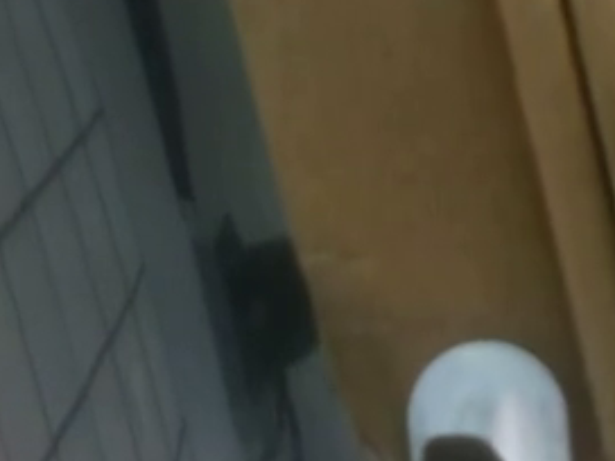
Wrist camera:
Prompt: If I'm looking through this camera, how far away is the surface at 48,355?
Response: 7 in

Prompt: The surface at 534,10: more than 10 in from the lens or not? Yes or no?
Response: no

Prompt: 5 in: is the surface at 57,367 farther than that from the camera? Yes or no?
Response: yes

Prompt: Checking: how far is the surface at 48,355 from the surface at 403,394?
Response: 2 in

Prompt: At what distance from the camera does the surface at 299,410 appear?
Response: 6 in

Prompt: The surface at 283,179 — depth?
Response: 6 in

